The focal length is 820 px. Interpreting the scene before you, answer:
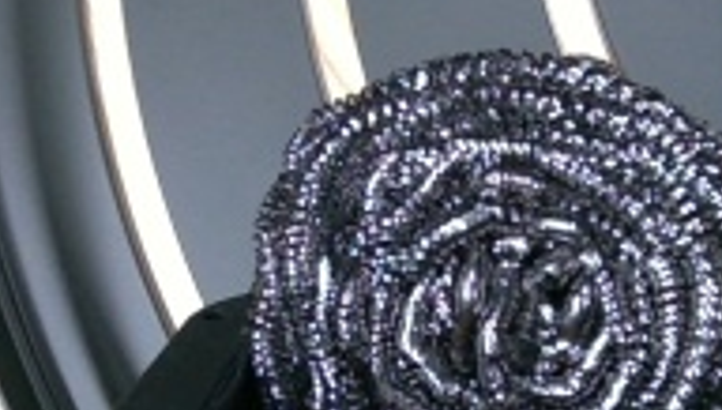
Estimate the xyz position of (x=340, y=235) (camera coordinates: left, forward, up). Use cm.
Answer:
(0.2, 7.1, -0.3)

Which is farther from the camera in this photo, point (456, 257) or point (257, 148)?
point (257, 148)

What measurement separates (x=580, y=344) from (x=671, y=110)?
0.021m

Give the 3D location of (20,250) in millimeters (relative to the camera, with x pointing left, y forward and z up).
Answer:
(60, 150, -8)

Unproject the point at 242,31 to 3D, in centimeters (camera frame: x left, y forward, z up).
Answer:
(2.0, 14.8, 3.0)

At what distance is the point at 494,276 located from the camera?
2.68 inches

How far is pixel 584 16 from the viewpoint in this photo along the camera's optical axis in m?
0.136

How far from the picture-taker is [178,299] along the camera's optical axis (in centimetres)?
14.4

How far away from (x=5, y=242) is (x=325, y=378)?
3.94 inches

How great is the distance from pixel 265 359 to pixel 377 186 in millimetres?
19

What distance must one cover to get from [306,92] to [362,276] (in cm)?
7.9

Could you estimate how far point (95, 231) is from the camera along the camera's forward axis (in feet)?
0.487

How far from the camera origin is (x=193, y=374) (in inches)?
3.03

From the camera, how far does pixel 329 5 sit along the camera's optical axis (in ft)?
0.478

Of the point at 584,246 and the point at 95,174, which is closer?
the point at 584,246

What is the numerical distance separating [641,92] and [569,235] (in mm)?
14

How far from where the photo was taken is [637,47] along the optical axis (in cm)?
13.4

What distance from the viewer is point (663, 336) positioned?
6.7 centimetres

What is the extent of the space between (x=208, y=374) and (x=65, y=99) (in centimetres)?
9.2

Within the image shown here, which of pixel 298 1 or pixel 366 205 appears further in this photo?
pixel 298 1

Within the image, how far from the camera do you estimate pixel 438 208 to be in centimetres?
6.9
